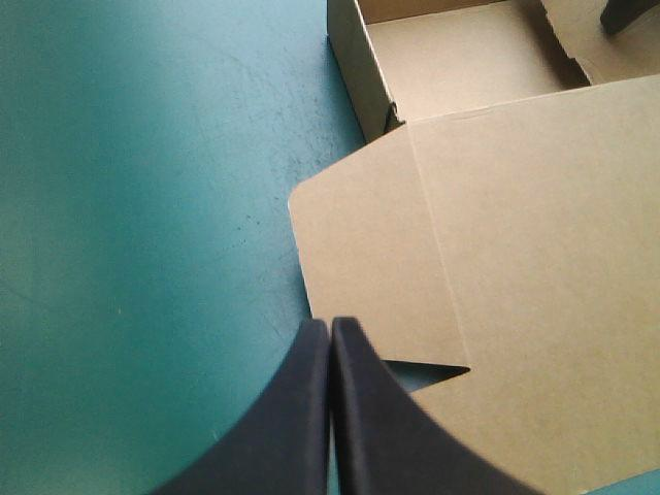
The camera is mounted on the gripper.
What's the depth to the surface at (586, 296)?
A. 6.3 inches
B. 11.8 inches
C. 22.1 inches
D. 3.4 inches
B.
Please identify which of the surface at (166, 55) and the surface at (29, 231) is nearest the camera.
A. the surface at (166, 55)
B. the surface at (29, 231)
B.
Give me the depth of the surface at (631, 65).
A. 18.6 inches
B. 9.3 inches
A.
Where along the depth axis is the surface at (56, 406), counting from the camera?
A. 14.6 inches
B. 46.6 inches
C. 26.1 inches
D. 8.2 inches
A.
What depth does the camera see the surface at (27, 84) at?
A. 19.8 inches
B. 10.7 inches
A.
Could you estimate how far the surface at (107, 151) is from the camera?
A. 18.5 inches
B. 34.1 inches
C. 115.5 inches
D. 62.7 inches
A.
